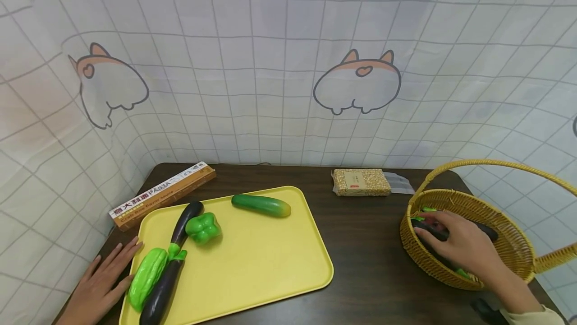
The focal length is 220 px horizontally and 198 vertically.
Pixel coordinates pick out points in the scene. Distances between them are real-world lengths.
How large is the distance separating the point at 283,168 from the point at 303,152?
10.0 centimetres

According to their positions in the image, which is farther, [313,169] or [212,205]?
[313,169]

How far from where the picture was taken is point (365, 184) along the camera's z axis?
2.149 ft

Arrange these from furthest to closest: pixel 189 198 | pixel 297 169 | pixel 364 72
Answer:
pixel 297 169 > pixel 189 198 > pixel 364 72

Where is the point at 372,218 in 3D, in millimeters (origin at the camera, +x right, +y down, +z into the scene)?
(231, 172, 624)

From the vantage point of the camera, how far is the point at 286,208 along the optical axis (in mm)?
598

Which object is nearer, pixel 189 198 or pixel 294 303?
pixel 294 303

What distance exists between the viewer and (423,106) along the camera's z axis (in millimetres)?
582

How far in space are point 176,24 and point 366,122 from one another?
51.1cm

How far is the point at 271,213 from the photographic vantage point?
59.9 cm

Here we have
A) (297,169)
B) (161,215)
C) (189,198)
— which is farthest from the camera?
(297,169)

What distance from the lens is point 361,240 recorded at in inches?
21.89

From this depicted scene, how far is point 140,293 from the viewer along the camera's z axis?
17.13 inches

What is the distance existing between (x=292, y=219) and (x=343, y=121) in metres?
0.329

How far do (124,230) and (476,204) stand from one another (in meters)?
0.900

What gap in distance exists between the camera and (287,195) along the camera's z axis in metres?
0.635

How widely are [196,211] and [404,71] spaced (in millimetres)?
635

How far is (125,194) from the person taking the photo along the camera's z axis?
0.618 metres

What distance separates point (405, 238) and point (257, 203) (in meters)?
0.383

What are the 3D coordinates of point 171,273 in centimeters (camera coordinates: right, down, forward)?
(-24.9, 26.0, 47.5)

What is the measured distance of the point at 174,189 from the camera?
0.639 m

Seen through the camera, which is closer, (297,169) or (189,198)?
(189,198)

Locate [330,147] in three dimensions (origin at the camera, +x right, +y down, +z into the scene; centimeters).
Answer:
(13.0, -5.4, 71.2)
